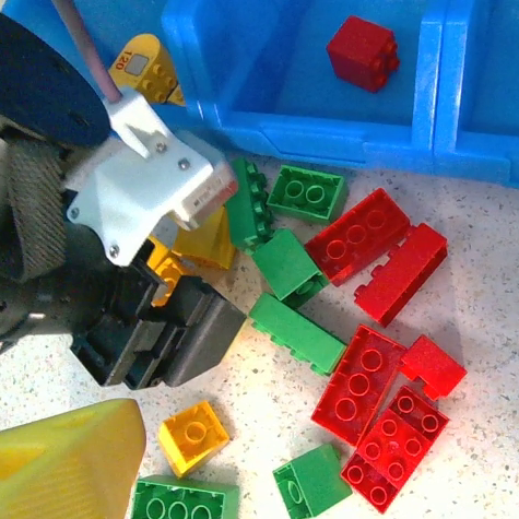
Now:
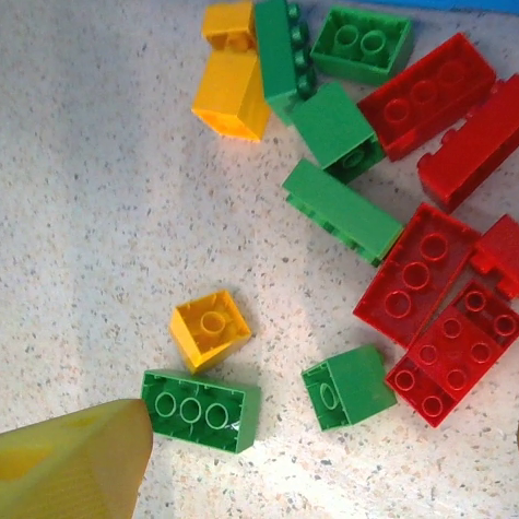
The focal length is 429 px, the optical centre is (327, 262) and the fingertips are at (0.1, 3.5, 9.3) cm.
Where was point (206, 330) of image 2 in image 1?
[190, 439]
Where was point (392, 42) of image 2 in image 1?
[330, 193]
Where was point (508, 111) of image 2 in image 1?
[418, 252]
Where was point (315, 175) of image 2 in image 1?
[274, 305]
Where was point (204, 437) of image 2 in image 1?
out of view
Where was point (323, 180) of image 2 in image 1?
[281, 309]
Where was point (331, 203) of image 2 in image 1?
[288, 328]
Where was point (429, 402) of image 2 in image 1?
[376, 492]
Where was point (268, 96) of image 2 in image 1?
[234, 241]
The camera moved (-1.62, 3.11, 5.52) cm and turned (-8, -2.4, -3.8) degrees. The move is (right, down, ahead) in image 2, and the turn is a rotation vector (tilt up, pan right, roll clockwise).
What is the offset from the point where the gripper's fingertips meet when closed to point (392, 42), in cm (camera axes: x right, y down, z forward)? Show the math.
Match in image 1: (330, 193)
Lens distortion: small
Without the rotation = (330, 193) rotated by (8, 2.4, 3.8) degrees = (355, 131)
Parallax in y = 131 − 42 = 89 px
Pixels from centre = 131 − 262 = -131 px
Depth = (focal length × move down − pixels from centre × move ahead) ÷ parallax = (429 × 3.11 − (-131) × 5.52) ÷ 89 = (1334.19 − (-723.12)) ÷ 89 = 2057.31 ÷ 89 = 23.1 cm
Right of the camera = (x − centre x) × depth ÷ focal length = (392 − 327) × 23.1 ÷ 429 = 3.5 cm
Down from the camera = (y − centre y) × depth ÷ focal length = (42 − 262) × 23.1 ÷ 429 = -11.8 cm
From the fingertips = (right, down, depth) − fingertips = (3.5, -11.8, 23.1) − (0.1, 3.5, 9.3) = (3.4, -15.3, 13.8) cm
Between the fingers? no
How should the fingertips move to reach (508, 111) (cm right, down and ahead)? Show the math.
Match in image 1: (418, 252)
Lens distortion: small
Without the rotation = (418, 252) rotated by (8, 2.4, 3.8) degrees = (441, 198)
Parallax in y = 198 − 111 = 87 px
Pixels from centre = 198 − 262 = -64 px
Depth = (focal length × move down − pixels from centre × move ahead) ÷ parallax = (429 × 3.11 − (-64) × 5.52) ÷ 87 = (1334.19 − (-353.28)) ÷ 87 = 1687.47 ÷ 87 = 19.4 cm
Right of the camera = (x − centre x) × depth ÷ focal length = (508 − 327) × 19.4 ÷ 429 = 8.2 cm
Down from the camera = (y − centre y) × depth ÷ focal length = (111 − 262) × 19.4 ÷ 429 = -6.8 cm
From the fingertips = (right, down, depth) − fingertips = (8.2, -6.8, 19.4) − (0.1, 3.5, 9.3) = (8.1, -10.3, 10.1) cm
Between the fingers? no
